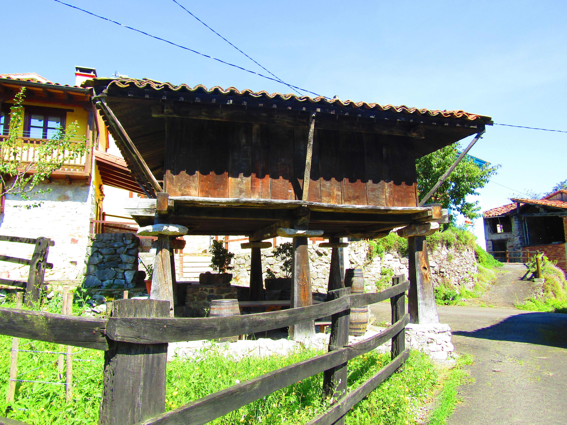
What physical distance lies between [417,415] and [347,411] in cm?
126

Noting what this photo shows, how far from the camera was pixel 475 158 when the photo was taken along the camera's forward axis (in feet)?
90.3

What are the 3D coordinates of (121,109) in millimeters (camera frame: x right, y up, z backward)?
(-2617, 1669, -5715)

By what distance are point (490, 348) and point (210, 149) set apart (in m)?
6.67

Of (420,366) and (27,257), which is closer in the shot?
(420,366)

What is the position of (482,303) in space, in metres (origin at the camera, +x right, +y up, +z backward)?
(8.03, -3.69, -14.24)

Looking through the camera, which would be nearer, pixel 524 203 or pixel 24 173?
pixel 24 173

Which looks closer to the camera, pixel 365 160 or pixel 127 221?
pixel 365 160

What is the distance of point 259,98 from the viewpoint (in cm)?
557

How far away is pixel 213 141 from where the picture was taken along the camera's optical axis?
614cm

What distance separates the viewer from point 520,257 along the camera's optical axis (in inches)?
824

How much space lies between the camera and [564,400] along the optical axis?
14.3 ft

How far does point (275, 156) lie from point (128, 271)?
664 cm

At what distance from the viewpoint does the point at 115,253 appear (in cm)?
1062

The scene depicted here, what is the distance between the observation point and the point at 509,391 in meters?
4.65

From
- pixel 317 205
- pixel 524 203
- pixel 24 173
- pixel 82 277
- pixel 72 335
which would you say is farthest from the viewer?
pixel 524 203

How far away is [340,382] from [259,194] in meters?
3.75

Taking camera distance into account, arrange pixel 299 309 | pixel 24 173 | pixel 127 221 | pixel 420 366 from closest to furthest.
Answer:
1. pixel 299 309
2. pixel 420 366
3. pixel 24 173
4. pixel 127 221

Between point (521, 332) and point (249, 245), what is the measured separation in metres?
7.17

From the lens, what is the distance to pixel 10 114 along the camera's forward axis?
11445mm

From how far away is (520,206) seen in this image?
77.3ft

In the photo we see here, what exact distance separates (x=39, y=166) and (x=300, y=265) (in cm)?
652

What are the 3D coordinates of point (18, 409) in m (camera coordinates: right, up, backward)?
(-2.16, -1.61, -2.88)
